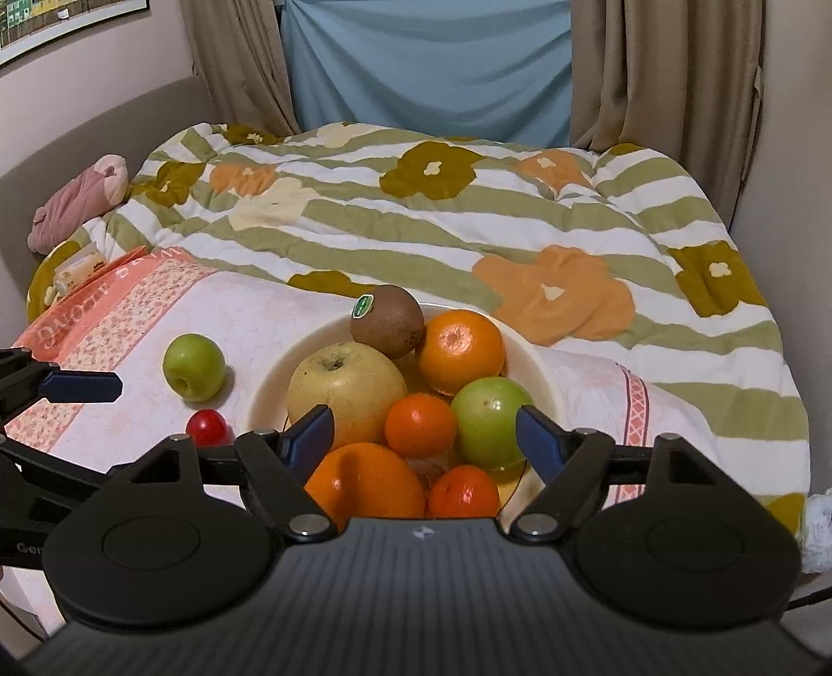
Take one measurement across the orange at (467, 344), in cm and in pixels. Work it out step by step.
Real size ~ 5.8 cm
Edge pixels: (418, 367), (499, 330)
Size in the image = sqrt((499 - 418)**2 + (367 - 330)**2) = 89 px
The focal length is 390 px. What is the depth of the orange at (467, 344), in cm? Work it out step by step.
Distance = focal length * real size / size in the image = 390 * 5.8 / 89 = 25.4 cm
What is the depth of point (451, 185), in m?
0.828
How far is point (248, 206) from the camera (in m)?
0.912
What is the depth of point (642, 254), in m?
0.622
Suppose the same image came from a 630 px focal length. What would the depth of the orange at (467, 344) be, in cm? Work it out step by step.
Distance = focal length * real size / size in the image = 630 * 5.8 / 89 = 41.1 cm
